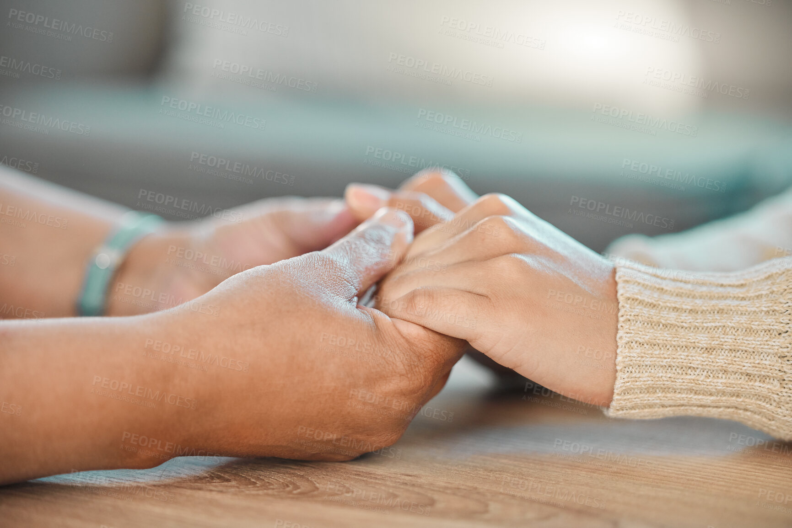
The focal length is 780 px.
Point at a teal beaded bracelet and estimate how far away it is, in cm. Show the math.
Location: (112, 259)
Opposite edges: (78, 312), (142, 213)
Apparent span = √((142 - 78)² + (312 - 213)²) = 118 px
Physical span ≈ 6.0 cm
Distance = focal length · physical span / apparent span = 780 · 6.0 / 118 = 39.7 cm
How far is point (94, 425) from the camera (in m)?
0.22
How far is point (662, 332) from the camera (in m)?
0.26
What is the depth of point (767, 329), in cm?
26.0
